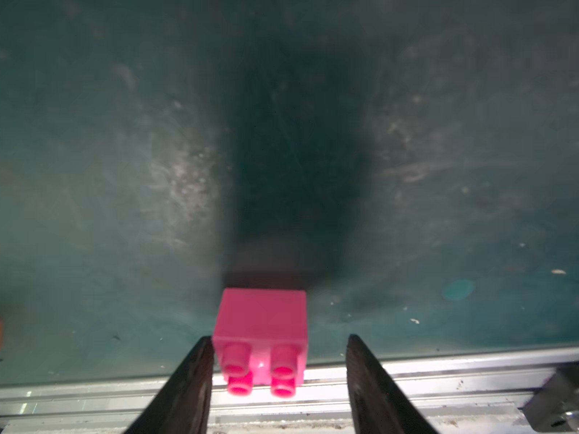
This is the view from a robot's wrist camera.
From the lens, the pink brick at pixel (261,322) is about 8.4 cm away.
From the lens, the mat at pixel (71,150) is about 6.1 cm away.
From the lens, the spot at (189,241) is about 8.0 cm away.
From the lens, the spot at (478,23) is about 4.9 cm away.
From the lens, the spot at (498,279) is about 9.3 cm away.
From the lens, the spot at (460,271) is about 9.0 cm away.
